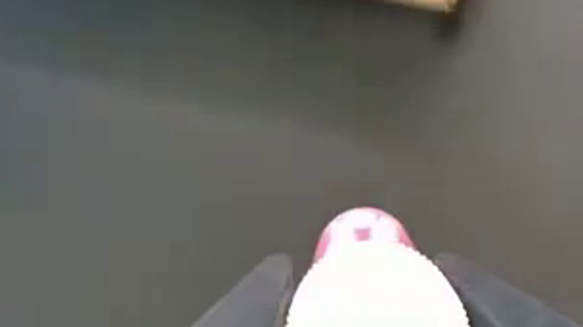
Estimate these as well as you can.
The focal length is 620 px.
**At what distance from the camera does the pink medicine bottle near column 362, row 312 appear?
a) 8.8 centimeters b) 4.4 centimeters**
a

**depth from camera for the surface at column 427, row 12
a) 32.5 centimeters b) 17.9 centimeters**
a

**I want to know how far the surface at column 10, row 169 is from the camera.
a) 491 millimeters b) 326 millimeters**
b

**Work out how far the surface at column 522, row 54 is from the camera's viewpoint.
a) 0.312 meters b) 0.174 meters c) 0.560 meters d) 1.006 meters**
a

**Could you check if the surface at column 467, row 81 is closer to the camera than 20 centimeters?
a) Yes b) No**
b

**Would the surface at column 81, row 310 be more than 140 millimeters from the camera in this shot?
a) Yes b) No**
a

